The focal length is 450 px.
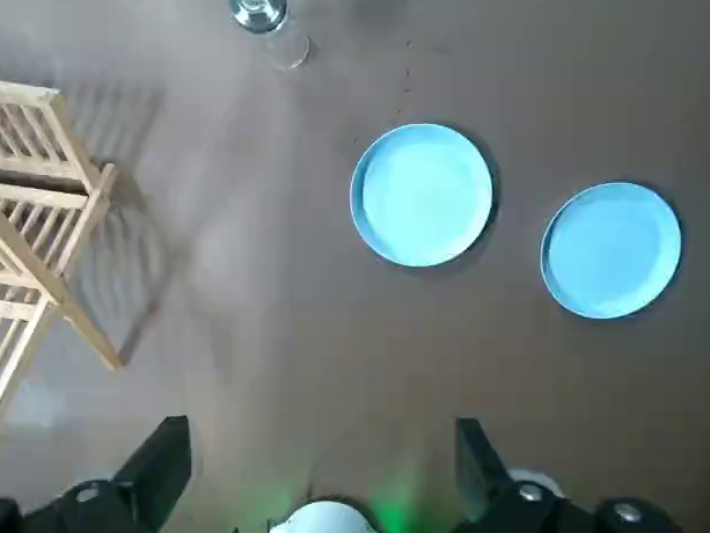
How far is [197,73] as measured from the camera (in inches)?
22.53

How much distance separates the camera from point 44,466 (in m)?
0.696

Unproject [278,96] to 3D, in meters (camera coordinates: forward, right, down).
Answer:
(0.579, -0.099, -0.220)

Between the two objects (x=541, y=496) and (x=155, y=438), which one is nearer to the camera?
(x=541, y=496)

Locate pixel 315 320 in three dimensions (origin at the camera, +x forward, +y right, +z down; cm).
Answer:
(64.4, -5.7, 7.7)

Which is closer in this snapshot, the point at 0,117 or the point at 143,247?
the point at 0,117

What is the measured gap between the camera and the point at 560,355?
0.650m

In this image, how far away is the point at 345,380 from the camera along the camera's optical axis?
0.663m

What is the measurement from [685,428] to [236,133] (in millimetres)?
778

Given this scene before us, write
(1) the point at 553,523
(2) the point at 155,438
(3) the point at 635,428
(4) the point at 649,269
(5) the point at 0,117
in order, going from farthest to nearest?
(3) the point at 635,428 → (4) the point at 649,269 → (5) the point at 0,117 → (2) the point at 155,438 → (1) the point at 553,523

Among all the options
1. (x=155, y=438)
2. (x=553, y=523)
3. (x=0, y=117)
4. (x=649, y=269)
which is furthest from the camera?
(x=649, y=269)

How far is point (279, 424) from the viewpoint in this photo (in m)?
0.680

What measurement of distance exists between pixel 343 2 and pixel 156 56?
247 millimetres

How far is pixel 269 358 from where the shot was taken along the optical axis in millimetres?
657

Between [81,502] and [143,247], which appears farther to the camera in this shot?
[143,247]

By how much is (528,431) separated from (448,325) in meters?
0.213

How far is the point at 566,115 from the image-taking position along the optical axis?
580 mm

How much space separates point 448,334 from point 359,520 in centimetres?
32.5

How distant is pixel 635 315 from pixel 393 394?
1.191 feet

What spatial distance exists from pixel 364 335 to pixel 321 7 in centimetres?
43.6

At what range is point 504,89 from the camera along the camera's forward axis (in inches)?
22.60

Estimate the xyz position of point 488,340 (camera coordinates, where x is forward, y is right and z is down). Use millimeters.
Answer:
(647, 191, 106)

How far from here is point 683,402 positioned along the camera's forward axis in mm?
664
